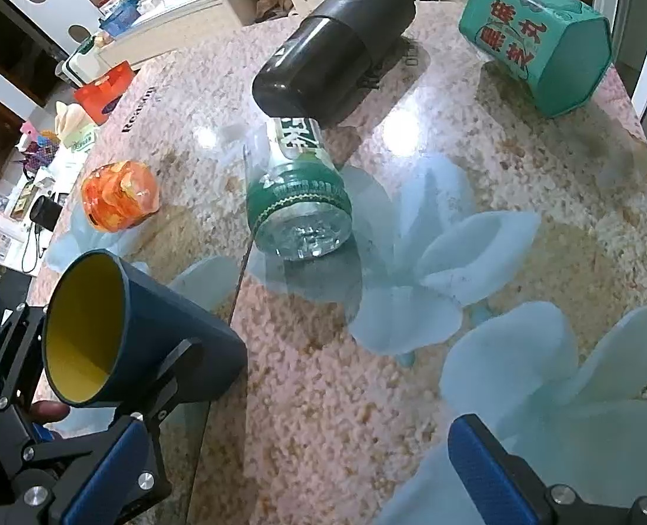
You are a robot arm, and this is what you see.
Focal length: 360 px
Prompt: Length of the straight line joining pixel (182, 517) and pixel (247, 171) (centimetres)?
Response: 24.9 centimetres

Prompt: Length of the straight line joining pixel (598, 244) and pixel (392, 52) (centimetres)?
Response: 25.8 centimetres

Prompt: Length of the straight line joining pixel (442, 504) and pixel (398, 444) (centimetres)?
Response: 4.6 centimetres

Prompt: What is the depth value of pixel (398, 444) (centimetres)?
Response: 18.5 centimetres

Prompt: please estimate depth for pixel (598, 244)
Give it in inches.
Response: 7.6 inches

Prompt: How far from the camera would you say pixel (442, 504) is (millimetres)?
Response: 163 millimetres

